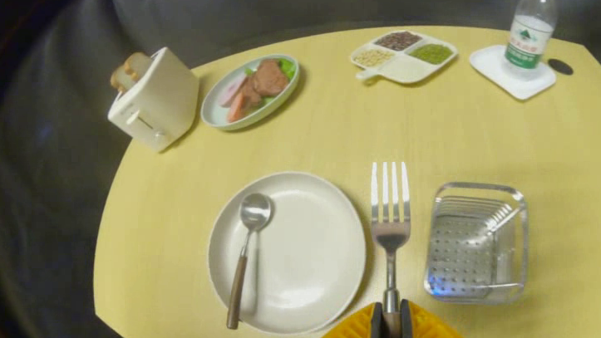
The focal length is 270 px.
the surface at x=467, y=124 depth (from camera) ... 31.4 cm
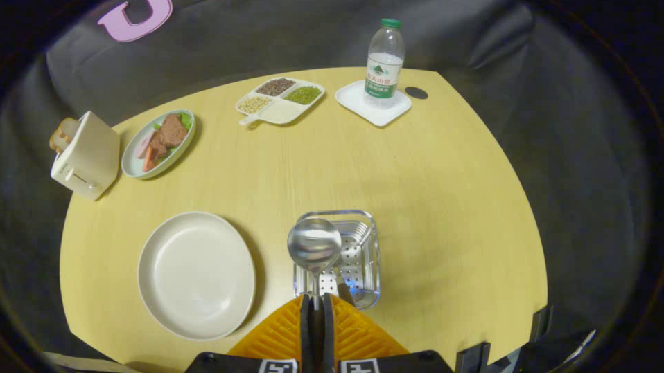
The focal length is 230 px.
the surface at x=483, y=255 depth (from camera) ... 26.5 cm
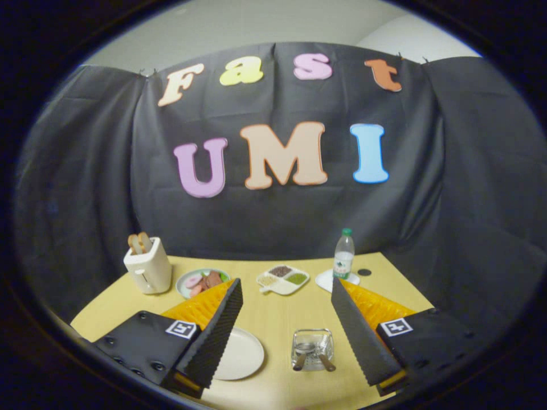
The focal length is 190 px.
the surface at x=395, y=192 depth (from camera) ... 69.5 cm
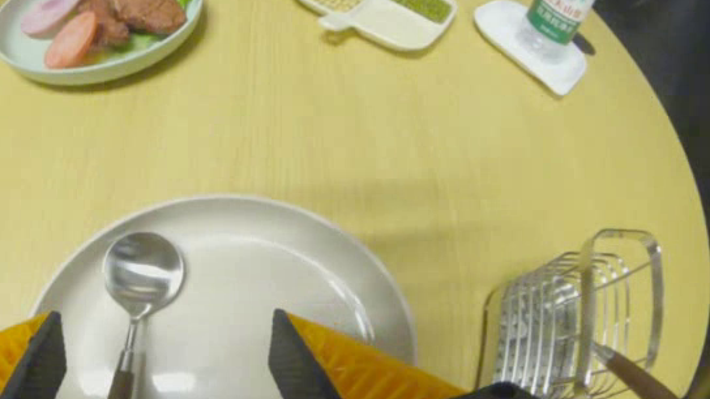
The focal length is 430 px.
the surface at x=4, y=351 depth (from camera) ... 8.6 cm
